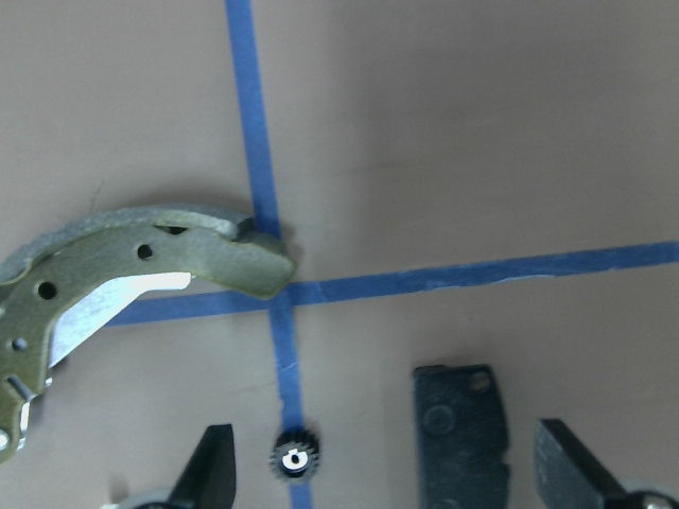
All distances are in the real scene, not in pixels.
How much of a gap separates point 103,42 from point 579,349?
9.38 inches

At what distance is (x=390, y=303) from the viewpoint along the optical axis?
0.214m

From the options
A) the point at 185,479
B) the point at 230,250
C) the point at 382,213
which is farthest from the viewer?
the point at 382,213

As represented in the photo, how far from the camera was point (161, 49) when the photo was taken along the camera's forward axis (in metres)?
0.194

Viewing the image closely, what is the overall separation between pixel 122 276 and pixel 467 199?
0.470 ft

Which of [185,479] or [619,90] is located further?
[619,90]

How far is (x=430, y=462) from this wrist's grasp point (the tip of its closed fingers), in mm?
70

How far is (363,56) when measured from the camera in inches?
7.76

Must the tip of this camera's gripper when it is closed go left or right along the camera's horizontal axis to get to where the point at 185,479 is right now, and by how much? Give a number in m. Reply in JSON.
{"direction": "left", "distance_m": 0.049}

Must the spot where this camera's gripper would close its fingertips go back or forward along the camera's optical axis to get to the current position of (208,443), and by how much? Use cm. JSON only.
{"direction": "back", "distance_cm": 2.8}

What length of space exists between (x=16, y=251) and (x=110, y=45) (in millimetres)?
87

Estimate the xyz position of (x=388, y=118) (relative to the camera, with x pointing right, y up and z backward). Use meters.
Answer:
(0.019, 0.057, -0.201)

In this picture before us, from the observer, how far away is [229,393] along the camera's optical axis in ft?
0.720

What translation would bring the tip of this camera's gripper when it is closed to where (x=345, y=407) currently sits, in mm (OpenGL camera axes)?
(-11, -11, -62)

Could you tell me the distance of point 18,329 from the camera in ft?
0.634

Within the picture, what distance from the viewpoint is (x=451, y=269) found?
0.697 ft

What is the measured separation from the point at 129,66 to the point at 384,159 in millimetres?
108

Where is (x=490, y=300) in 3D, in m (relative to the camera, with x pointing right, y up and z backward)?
(0.065, -0.019, -0.215)

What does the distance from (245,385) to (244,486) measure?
50 millimetres

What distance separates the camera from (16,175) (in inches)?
7.91

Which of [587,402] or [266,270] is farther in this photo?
[587,402]

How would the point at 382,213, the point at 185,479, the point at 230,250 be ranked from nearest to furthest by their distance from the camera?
1. the point at 185,479
2. the point at 230,250
3. the point at 382,213

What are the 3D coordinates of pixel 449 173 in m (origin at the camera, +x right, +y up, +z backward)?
(0.045, 0.035, -0.206)

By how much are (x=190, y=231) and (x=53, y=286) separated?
60 mm

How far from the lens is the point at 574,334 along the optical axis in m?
0.219

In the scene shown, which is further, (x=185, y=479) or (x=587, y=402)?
(x=587, y=402)

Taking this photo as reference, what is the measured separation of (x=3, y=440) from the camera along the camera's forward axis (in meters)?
0.201
